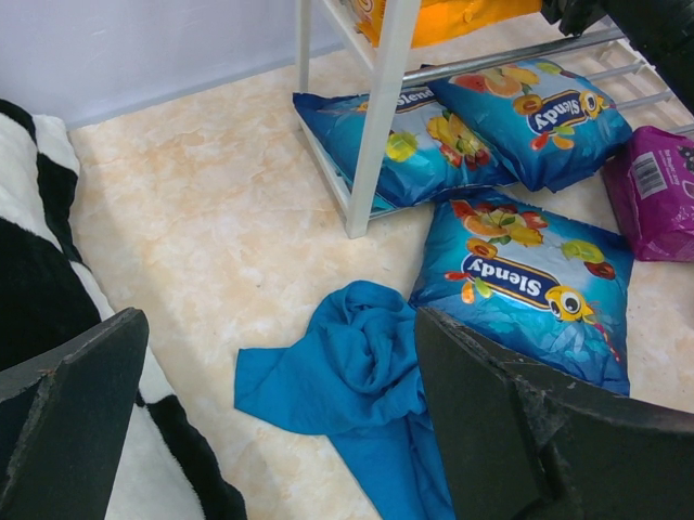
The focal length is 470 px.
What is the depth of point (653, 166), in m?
0.457
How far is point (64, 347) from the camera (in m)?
0.110
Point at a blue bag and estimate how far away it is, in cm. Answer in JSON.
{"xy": [526, 270], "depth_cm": 41.6}
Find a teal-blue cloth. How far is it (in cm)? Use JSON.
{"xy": [334, 387], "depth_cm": 37.2}
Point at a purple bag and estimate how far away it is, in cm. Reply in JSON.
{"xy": [669, 186], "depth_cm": 44.0}
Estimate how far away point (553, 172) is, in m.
0.441
